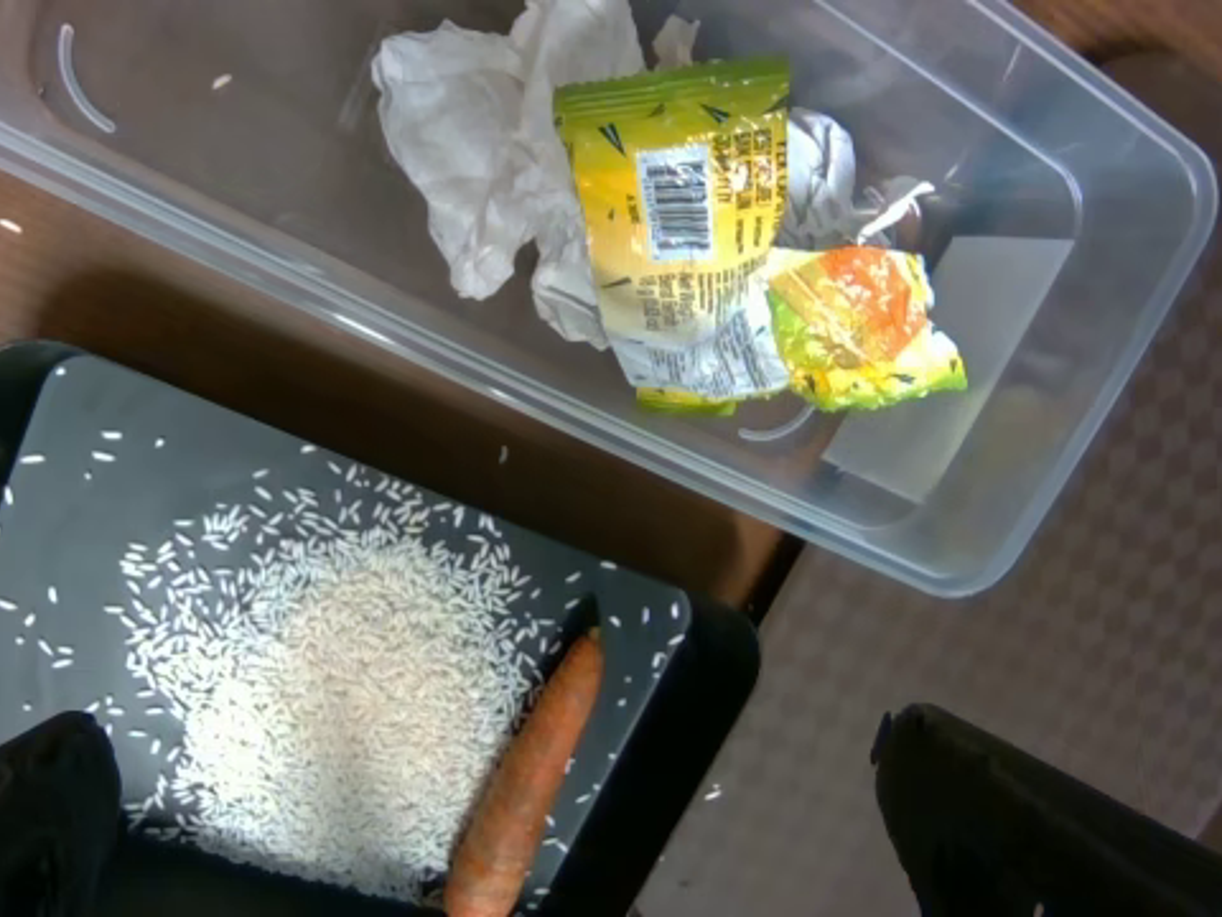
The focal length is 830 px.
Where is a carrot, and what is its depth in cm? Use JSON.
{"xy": [497, 849], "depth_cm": 31.3}
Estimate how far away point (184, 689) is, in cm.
29.8
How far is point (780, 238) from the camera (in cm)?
25.2
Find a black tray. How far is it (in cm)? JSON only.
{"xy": [44, 393], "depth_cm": 26.6}
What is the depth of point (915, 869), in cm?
8.7
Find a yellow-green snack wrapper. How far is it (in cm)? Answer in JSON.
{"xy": [678, 131], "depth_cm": 20.3}
